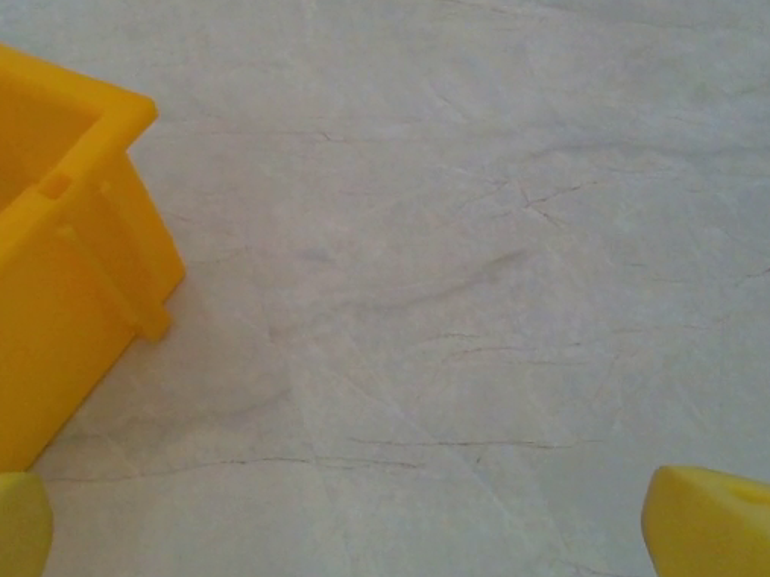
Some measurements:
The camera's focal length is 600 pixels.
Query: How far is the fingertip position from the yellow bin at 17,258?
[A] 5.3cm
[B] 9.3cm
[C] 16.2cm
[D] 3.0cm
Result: [B] 9.3cm
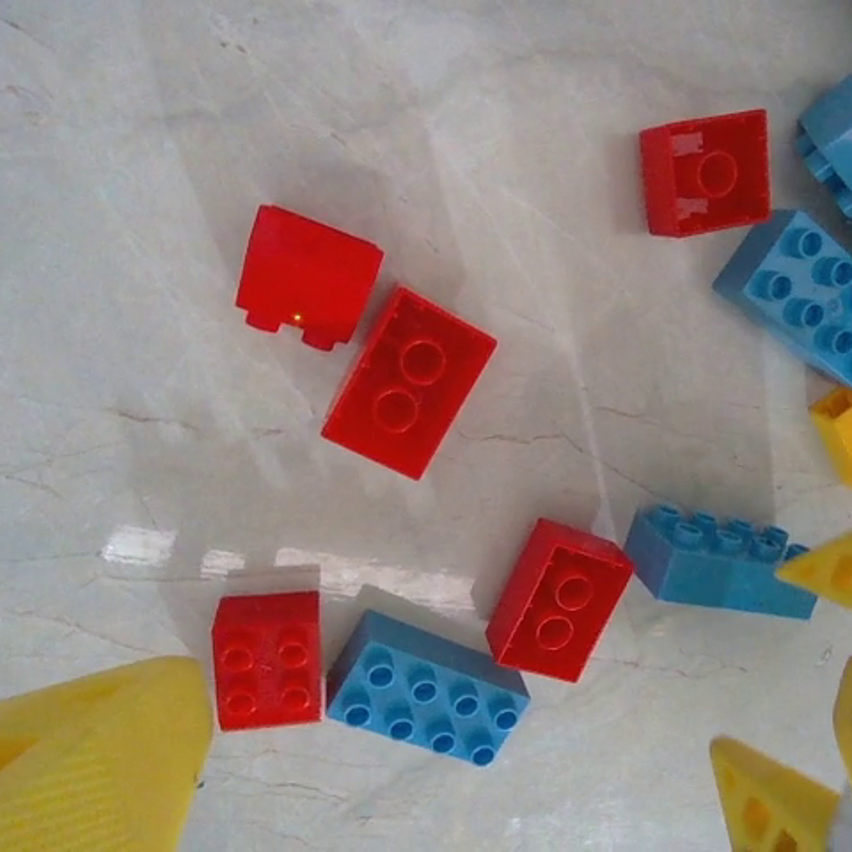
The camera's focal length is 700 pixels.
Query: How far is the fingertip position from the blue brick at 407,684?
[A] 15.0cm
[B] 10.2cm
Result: [A] 15.0cm
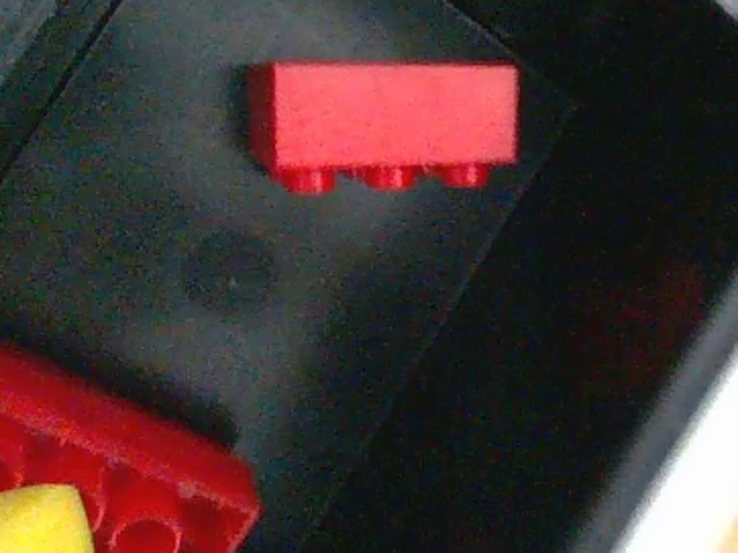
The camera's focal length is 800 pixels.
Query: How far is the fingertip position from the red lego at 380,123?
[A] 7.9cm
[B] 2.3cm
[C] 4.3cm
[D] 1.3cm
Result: [A] 7.9cm
